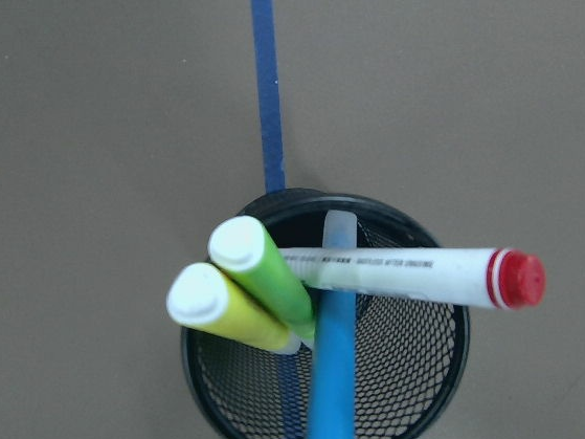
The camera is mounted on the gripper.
* **point 499,116 z distance from camera (millimeters):** 244
* **point 137,151 depth from viewpoint (millimeters):** 230
* **point 230,130 camera depth (millimeters):** 233
* **measured depth of point 150,220 (millimeters):** 235
* **range point 91,354 to point 150,220 (millimeters):** 73
* **depth reading for point 68,232 (millimeters):** 232
